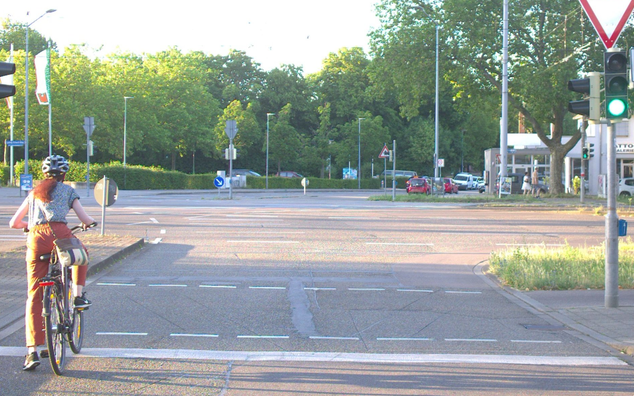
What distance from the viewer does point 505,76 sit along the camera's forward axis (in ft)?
242

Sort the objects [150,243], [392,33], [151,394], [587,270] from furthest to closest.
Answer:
[392,33], [150,243], [587,270], [151,394]

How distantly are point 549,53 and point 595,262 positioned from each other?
5366 centimetres

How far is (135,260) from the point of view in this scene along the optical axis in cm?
1964

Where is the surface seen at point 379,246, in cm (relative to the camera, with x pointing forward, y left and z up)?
(2452, -133, -103)

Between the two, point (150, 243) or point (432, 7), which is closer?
point (150, 243)

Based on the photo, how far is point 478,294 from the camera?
16.1m

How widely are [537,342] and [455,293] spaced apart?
14.3 ft

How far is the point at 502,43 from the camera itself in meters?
64.0

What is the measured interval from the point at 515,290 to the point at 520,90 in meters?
59.3

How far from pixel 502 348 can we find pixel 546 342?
0.77 meters

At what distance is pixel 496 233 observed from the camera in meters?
28.6

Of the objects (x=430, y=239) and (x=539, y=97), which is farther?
(x=539, y=97)

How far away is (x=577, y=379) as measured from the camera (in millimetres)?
9303

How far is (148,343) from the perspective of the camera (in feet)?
35.4

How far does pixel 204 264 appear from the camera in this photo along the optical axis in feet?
63.5

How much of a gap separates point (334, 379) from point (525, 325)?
448cm

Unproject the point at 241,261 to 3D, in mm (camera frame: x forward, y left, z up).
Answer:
(20073, 1313, -1108)

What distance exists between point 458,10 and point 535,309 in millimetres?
50892

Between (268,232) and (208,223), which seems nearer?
(268,232)

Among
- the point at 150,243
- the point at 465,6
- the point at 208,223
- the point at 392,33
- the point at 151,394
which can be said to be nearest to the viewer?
the point at 151,394

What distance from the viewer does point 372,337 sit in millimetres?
11821

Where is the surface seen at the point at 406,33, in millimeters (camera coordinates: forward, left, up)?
(70014, -5447, 9927)
